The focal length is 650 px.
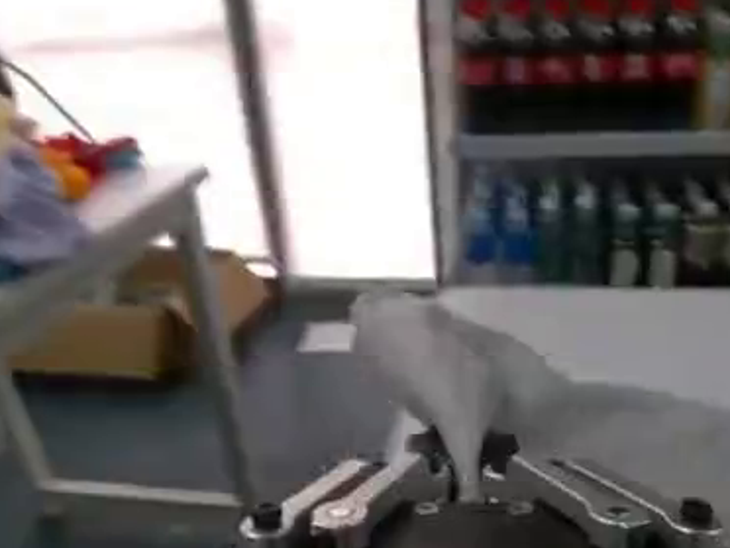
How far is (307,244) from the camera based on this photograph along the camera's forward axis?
7.211ft

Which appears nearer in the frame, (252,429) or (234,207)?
(252,429)

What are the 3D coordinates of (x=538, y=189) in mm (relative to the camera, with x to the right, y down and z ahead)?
(380, -184, 1386)

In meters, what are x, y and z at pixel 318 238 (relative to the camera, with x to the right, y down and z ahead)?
(-0.147, -0.117, 2.180)

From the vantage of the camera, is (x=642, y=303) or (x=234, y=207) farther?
(x=234, y=207)

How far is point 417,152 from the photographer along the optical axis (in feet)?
6.389

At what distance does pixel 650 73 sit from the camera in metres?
1.120

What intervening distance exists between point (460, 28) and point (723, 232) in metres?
0.635

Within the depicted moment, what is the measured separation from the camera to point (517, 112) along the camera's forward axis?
1.230 m

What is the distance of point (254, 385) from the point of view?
1847mm

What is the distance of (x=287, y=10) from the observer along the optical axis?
74.10 inches

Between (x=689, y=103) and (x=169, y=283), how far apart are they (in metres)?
1.690

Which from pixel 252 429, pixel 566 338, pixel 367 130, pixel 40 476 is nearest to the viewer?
pixel 566 338

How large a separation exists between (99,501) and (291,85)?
4.058ft

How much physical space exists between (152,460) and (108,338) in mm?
438

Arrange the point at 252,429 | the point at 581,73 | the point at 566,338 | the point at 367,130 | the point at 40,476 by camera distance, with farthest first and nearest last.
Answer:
1. the point at 367,130
2. the point at 252,429
3. the point at 40,476
4. the point at 581,73
5. the point at 566,338

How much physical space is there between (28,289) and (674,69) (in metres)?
1.057

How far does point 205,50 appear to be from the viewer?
2009 millimetres

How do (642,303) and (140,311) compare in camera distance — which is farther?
(140,311)

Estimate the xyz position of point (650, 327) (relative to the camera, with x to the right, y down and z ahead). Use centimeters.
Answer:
(20.9, 3.9, 45.5)

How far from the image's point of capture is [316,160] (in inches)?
81.06

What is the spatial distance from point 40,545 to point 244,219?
1147mm

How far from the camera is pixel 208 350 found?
3.690ft
